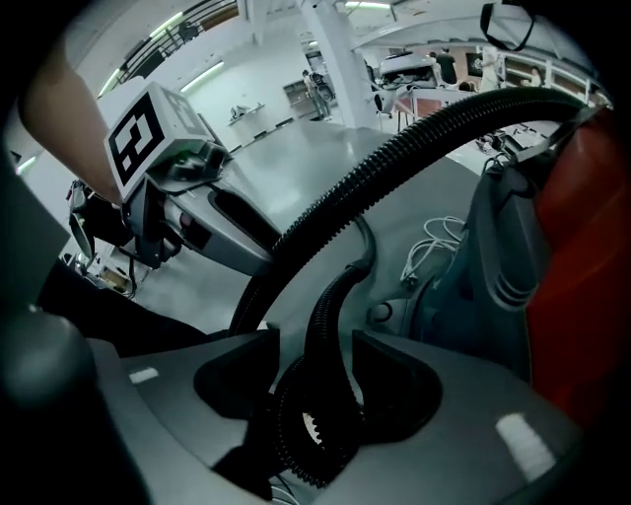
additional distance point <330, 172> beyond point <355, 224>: 28.9 cm.
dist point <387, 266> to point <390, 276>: 3.1 cm.
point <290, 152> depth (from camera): 135.9 cm.
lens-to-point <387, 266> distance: 39.5 cm.
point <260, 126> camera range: 301.2 cm.
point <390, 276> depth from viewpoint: 37.8 cm.
